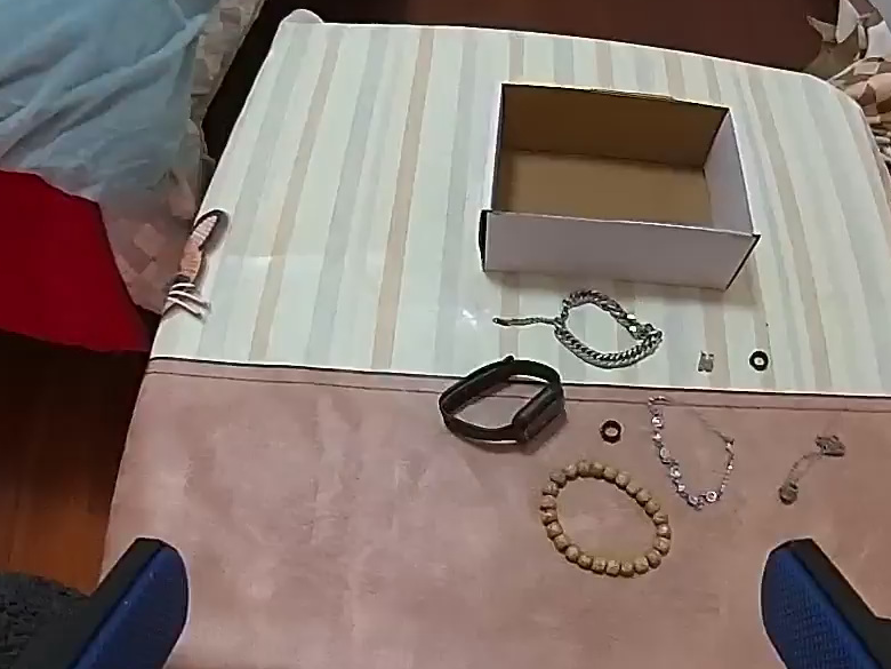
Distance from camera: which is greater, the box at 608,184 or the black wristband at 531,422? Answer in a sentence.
From the camera's viewpoint, the farther of the box at 608,184 and the black wristband at 531,422 is the box.
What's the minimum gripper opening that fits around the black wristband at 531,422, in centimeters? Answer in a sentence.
The real width of the black wristband at 531,422 is roughly 7.5 cm.
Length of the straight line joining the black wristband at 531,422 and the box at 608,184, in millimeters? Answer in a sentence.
A straight line from the black wristband at 531,422 to the box at 608,184 would be 216 mm long.
